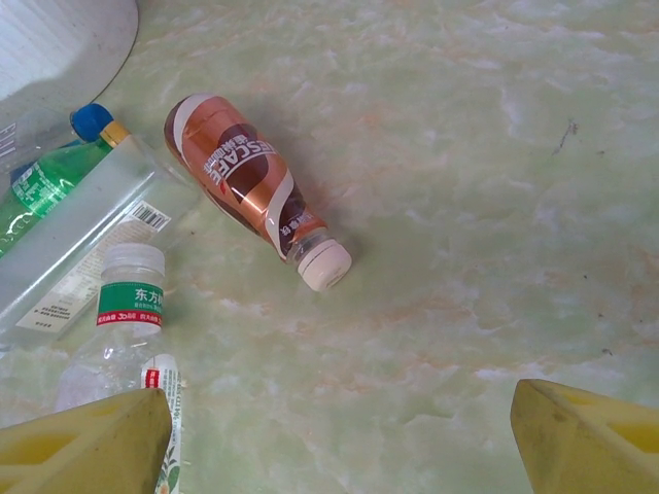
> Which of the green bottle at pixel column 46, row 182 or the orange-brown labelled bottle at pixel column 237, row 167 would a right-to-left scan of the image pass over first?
The orange-brown labelled bottle.
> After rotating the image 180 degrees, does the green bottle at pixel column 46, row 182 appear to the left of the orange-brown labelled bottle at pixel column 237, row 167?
No.
